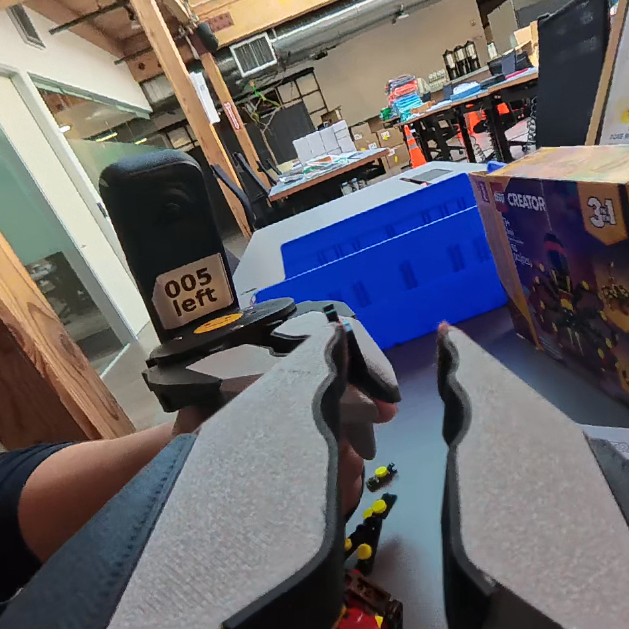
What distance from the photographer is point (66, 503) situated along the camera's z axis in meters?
0.367

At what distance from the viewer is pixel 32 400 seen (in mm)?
1158

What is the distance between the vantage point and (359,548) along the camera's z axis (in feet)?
0.868

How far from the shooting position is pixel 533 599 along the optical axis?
6.0 centimetres

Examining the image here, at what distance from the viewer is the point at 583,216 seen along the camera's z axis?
26.0 cm

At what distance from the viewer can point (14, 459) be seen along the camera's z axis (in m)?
0.397

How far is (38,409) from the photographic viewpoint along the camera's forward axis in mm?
1163
